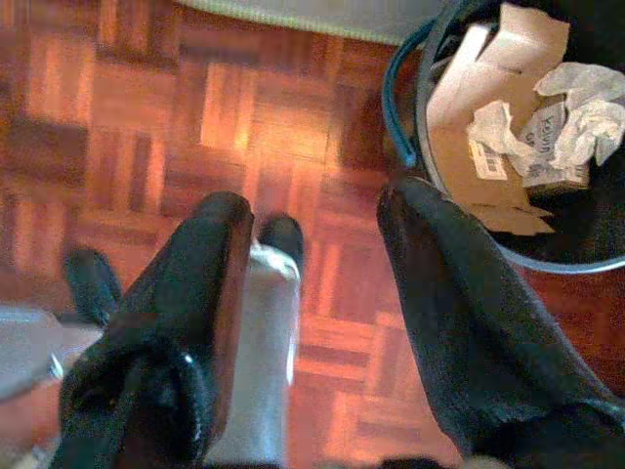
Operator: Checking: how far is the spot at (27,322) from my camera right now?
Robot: 15.0 inches
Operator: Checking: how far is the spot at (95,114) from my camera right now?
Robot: 25.5 inches
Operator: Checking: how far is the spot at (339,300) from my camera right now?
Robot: 27.0 inches
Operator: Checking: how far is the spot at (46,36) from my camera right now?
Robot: 25.4 inches
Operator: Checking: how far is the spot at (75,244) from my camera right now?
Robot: 26.3 inches
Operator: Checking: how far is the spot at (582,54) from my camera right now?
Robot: 18.0 inches
